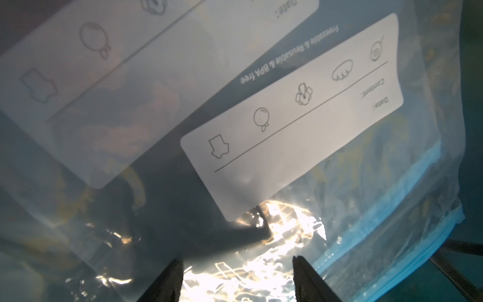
Input: Please report the distance between the fingertips and the white label at 260,145. (Unit: centimetres)
Output: approximately 6.0 cm
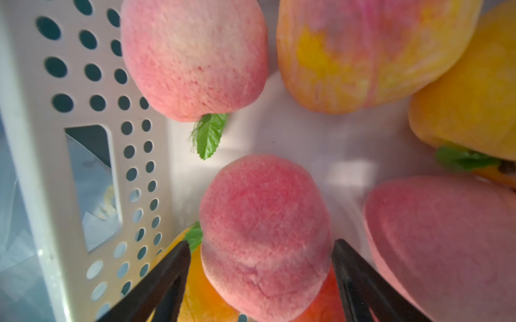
Input: Please report the distance between the fingertips and the yellow fruit at 463,110. (Unit: centimetres)
Output: approximately 10.7 cm
